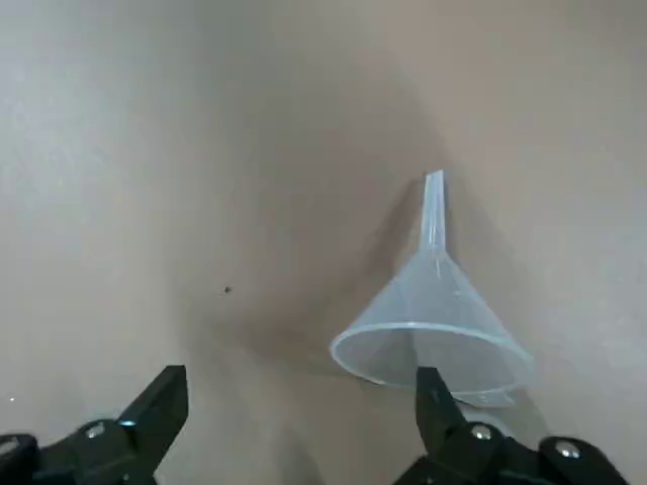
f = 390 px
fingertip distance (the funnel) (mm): 69
